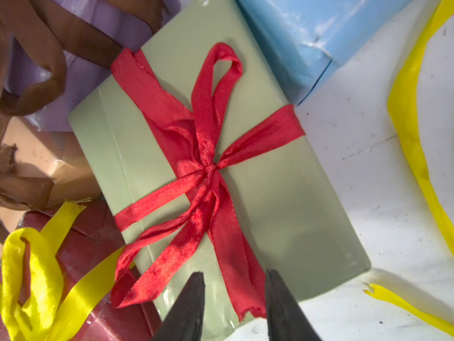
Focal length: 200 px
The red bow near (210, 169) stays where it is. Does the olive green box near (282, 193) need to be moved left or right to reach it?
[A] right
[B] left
B
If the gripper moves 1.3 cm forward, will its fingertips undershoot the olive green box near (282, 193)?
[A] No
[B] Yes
B
